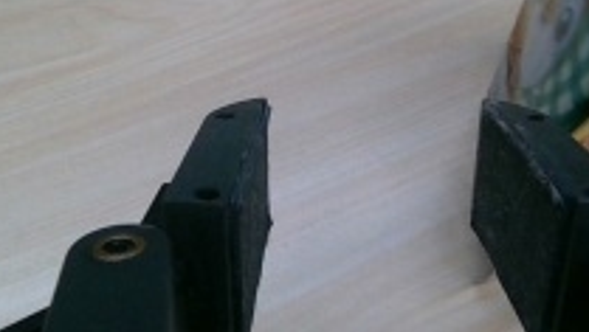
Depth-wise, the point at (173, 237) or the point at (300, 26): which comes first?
the point at (173, 237)
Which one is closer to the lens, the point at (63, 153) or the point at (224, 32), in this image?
the point at (63, 153)
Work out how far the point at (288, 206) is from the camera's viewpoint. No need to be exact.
0.20 meters
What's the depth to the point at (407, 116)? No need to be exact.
0.23 meters
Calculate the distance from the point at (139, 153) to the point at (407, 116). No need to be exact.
0.10 meters
